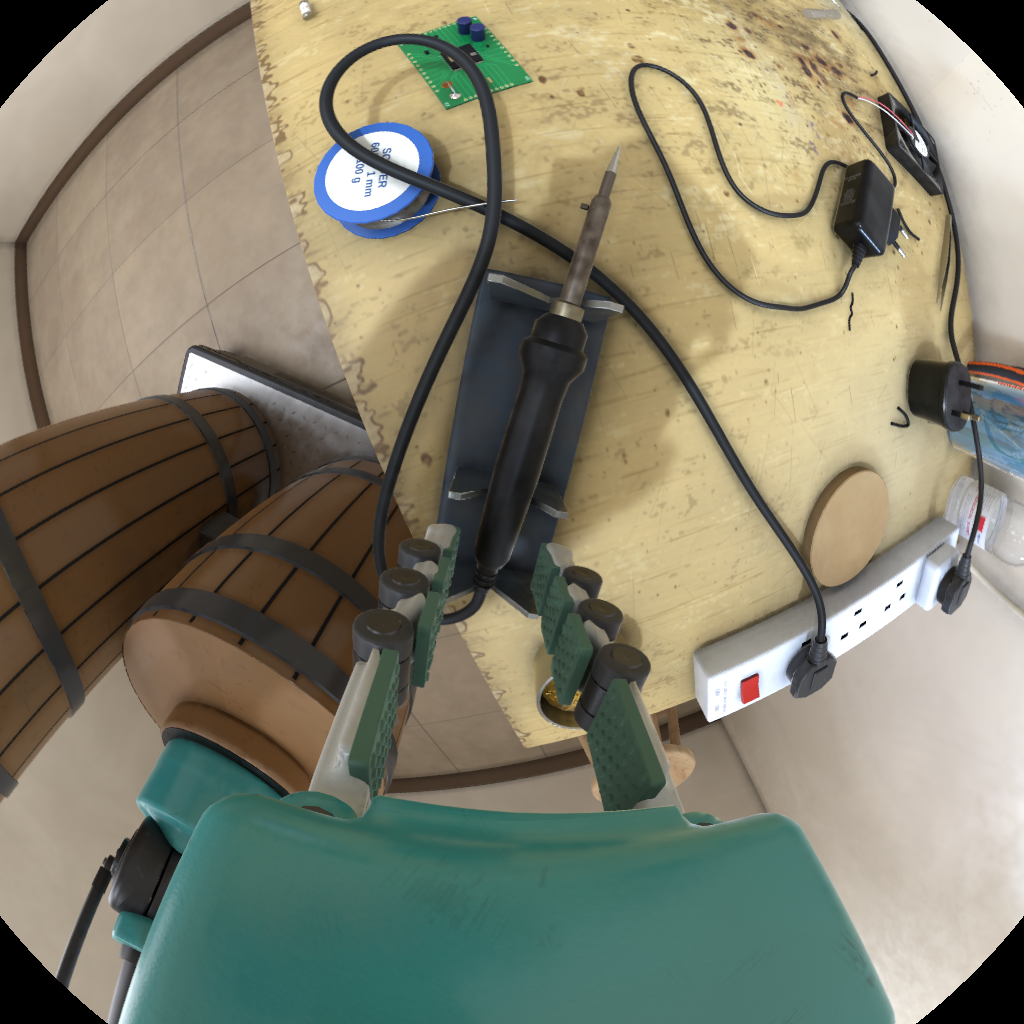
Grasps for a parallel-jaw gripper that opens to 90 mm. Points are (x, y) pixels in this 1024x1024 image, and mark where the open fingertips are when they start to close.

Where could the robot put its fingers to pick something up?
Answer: [[433, 296], [522, 285]]

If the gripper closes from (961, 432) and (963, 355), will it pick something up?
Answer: No

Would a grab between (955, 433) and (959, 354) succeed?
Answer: Yes

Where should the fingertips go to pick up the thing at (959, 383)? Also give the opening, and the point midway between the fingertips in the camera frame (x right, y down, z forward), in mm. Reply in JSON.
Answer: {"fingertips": [[942, 442], [950, 346]], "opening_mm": 71, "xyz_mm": [311, -83, 145]}

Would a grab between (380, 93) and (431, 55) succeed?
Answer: No

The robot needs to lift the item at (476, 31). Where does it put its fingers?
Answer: [[448, 45], [492, 24]]

